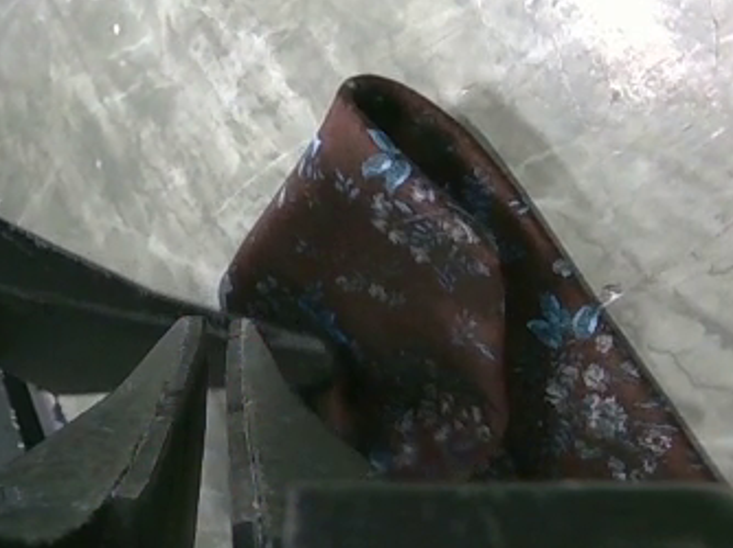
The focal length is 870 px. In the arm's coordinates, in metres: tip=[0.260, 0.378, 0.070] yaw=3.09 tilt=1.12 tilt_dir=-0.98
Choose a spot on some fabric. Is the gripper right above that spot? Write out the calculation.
Fabric: pixel (400, 248)
Where the gripper would land: (352, 318)
Error right in the image ≈ 0.011 m
Error up in the image ≈ 0.015 m
Image right, in the arm's axes = (cos(yaw), sin(yaw)) = (cos(3.09), sin(3.09)) = (-0.999, 0.052)
Image up, in the arm's axes = (-sin(yaw), cos(yaw)) = (-0.052, -0.999)
Move = error right · image right + error up · image up = 0.011 · (-0.999, 0.052) + 0.015 · (-0.052, -0.999) = (-0.012, -0.014) m
Goal = tip + move = (0.260, 0.378) + (-0.012, -0.014) = (0.248, 0.364) m
Length of the move = √((-0.012)² + (-0.014)²) = 0.018 m
Lined up (within 0.02 m)? 0.018 < 0.02, so yes
